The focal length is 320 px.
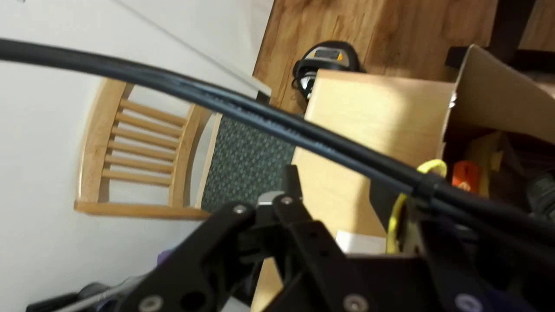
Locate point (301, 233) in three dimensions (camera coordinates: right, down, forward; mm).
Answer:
(7, 24, 98)

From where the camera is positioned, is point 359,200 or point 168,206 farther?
point 168,206

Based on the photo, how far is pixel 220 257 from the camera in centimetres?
9.6

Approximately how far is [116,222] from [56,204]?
212mm

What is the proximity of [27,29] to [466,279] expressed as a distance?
1051mm

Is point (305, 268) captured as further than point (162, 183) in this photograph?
No

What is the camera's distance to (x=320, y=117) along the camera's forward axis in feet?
2.312

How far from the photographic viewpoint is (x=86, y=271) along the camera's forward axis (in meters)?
1.052

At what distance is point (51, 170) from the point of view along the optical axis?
0.910 meters

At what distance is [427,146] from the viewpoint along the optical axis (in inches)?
23.36

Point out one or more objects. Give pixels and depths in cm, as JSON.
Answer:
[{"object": "yellow handle", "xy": [395, 216], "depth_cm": 13.5}]

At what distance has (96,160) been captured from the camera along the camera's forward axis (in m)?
0.983

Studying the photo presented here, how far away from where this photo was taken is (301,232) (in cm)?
9.9

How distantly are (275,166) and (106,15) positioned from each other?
2.240 ft

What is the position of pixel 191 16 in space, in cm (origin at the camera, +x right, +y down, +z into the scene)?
(-35.1, -56.0, 126.7)

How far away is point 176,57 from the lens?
1.160 meters

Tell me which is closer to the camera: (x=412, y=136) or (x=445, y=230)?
(x=445, y=230)

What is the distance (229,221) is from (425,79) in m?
1.438
